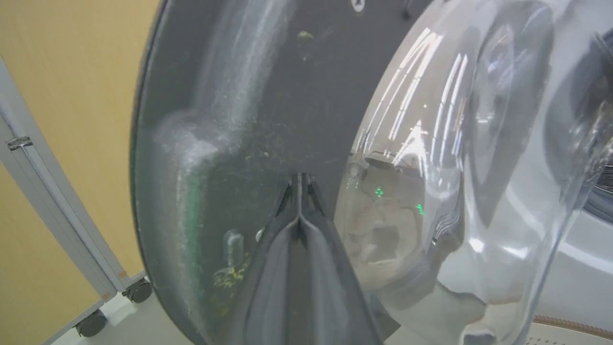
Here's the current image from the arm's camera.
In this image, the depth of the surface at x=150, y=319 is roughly 61.0 centimetres.
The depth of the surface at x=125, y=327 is 59.3 centimetres.
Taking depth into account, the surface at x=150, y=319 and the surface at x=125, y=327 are 6.2 centimetres apart.
